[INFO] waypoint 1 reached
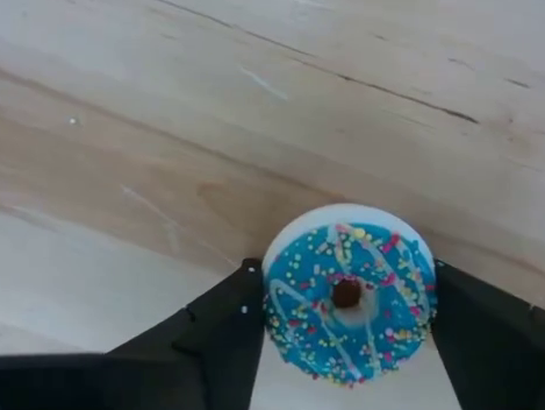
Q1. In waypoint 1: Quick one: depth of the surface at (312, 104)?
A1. 9.5 centimetres.

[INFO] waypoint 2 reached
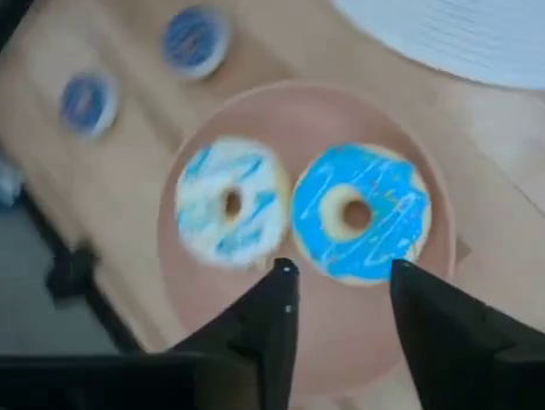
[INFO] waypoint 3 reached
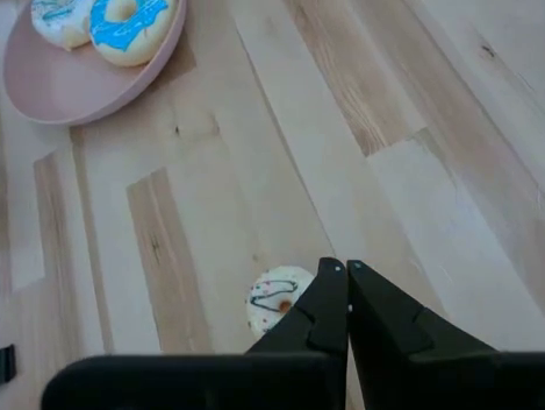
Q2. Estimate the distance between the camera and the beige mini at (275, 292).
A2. 22.2 centimetres.

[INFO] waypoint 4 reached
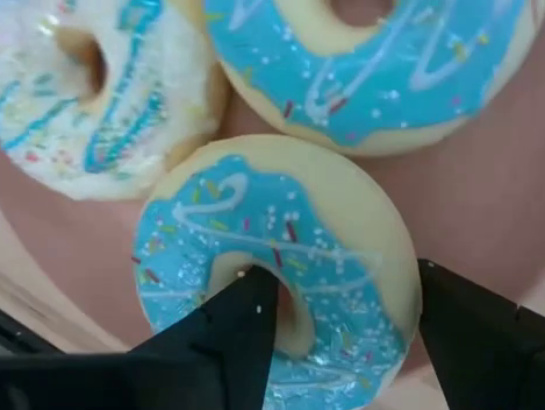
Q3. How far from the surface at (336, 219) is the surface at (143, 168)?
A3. 5.9 centimetres.

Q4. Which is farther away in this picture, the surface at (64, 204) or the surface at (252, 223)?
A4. The surface at (64, 204).

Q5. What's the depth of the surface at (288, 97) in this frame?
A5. 8.9 centimetres.

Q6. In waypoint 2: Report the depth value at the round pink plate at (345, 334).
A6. 23.0 centimetres.

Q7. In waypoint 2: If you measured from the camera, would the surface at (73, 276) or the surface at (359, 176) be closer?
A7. The surface at (359, 176).

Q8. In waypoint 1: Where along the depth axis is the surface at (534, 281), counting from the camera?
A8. 10.1 centimetres.

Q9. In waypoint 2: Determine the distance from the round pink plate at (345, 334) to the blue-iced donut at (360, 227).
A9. 7.2 centimetres.

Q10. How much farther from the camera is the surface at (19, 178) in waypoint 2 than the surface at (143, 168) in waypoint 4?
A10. 24.2 centimetres.

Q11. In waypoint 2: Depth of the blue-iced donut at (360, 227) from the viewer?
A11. 20.6 centimetres.

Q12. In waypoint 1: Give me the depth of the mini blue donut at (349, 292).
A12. 9.1 centimetres.

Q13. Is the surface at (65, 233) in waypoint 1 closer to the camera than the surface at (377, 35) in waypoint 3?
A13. Yes.

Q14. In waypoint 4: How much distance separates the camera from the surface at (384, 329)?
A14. 8.6 centimetres.

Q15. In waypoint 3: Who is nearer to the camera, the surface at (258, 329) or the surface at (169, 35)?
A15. The surface at (258, 329).

